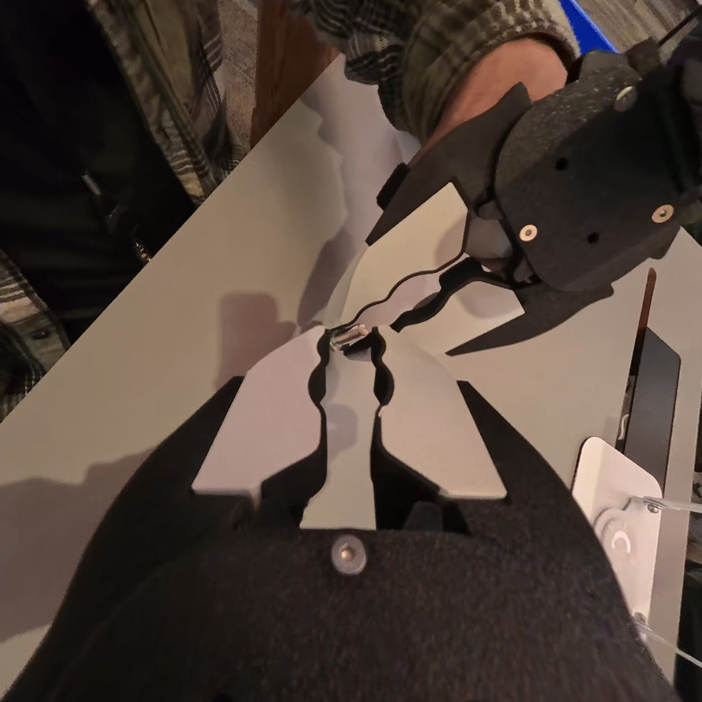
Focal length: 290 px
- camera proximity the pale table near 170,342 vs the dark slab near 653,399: the pale table
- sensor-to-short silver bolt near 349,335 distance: 16 cm
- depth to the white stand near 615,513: 37 cm
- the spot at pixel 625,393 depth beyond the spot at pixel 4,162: 26 cm
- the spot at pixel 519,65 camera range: 13 cm
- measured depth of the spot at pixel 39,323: 22 cm
